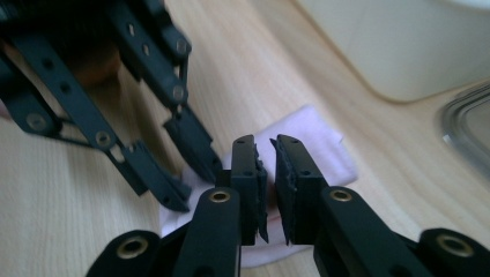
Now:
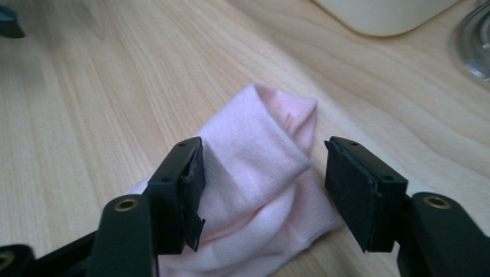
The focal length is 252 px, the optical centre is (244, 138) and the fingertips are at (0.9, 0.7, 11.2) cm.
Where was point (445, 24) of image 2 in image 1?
[434, 104]
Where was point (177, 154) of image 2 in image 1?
[242, 150]
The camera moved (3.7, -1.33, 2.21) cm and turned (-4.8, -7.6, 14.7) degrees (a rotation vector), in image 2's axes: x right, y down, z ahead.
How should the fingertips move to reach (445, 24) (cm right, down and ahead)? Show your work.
In image 1: (434, 104)
Lens distortion: small
Without the rotation = (434, 104) rotated by (4.8, 7.6, -14.7) degrees = (477, 18)
Disparity in x = 477 - 445 = 32 px
Pixels from centre = 477 - 244 = 233 px
Depth = (focal length * move right - pixels from centre * move ahead) / disparity = (252 * 3.7 - 233 * 2.21) / 32 = (932.4 - 514.93) / 32 = 417.47 / 32 = 13.0 cm
Right of the camera = (x - centre x) * depth / focal length = (445 - 244) * 13.0 / 252 = 10.4 cm
Down from the camera = (y - centre y) * depth / focal length = (24 - 138) * 13.0 / 252 = -5.9 cm
From the fingertips = (right, down, depth) - fingertips = (10.4, -5.9, 13.0) - (0.9, 0.7, 11.2) = (9.5, -6.6, 1.8) cm
Between the fingers? no
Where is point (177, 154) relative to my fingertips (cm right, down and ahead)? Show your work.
In image 1: (242, 150)
Lens distortion: small
Without the rotation = (242, 150) rotated by (4.8, 7.6, -14.7) degrees = (276, 125)
Disparity in x = 276 - 177 = 99 px
Pixels from centre = 276 - 244 = 32 px
Depth = (focal length * move right - pixels from centre * move ahead) / disparity = (252 * 3.7 - 32 * 2.21) / 99 = (932.4 - 70.72) / 99 = 861.68 / 99 = 8.7 cm
Right of the camera = (x - centre x) * depth / focal length = (177 - 244) * 8.7 / 252 = -2.3 cm
Down from the camera = (y - centre y) * depth / focal length = (154 - 138) * 8.7 / 252 = 0.6 cm
From the fingertips = (right, down, depth) - fingertips = (-2.3, 0.6, 8.7) - (0.9, 0.7, 11.2) = (-3.2, -0.1, -2.5) cm
Between the fingers? maybe
